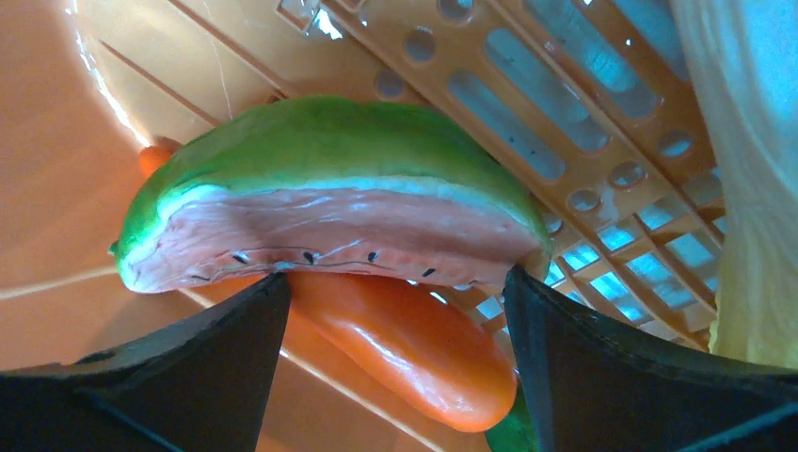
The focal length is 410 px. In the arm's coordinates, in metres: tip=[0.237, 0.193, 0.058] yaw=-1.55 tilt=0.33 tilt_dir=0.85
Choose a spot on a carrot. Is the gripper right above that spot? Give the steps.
Carrot: at (417, 344)
Spot straight below the gripper: (390, 274)
Offset right in the image ≈ 0.016 m
Offset up in the image ≈ -0.007 m
Image right, in the arm's axes = (cos(yaw), sin(yaw)) = (cos(-1.55), sin(-1.55)) = (0.021, -1.000)
Image up, in the arm's axes = (-sin(yaw), cos(yaw)) = (1.000, 0.021)
Move = offset right × image right + offset up × image up = 0.016 × (0.021, -1.000) + (-0.007) × (1.000, 0.021) = (-0.007, -0.016) m
Goal = tip + move = (0.237, 0.193) + (-0.007, -0.016) = (0.230, 0.177) m
Length of the move = √((-0.007)² + (-0.016)²) = 0.017 m
Lined up (within 0.02 m)? 0.017 < 0.02, so yes
